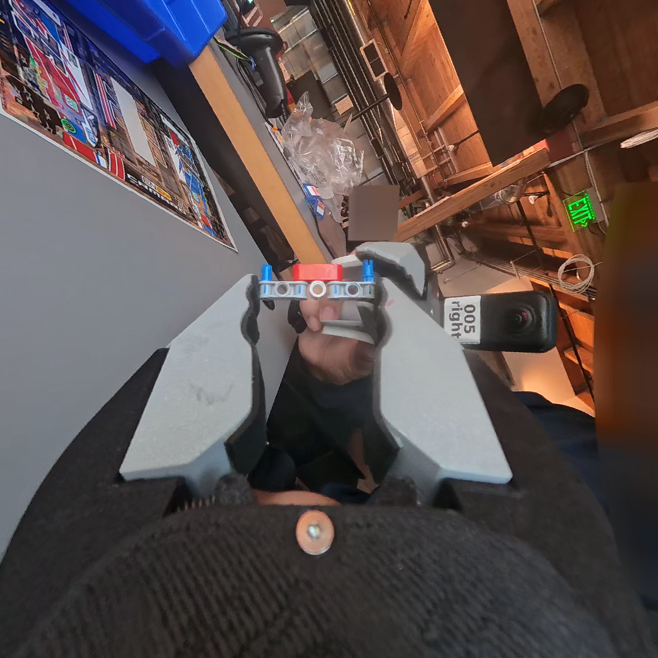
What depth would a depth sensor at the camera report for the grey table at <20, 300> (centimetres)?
10.8 cm
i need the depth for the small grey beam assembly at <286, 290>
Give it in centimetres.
13.7 cm
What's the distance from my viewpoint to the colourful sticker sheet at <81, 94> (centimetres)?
19.3 cm
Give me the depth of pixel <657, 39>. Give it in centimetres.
239.7 cm
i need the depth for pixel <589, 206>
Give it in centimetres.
335.0 cm
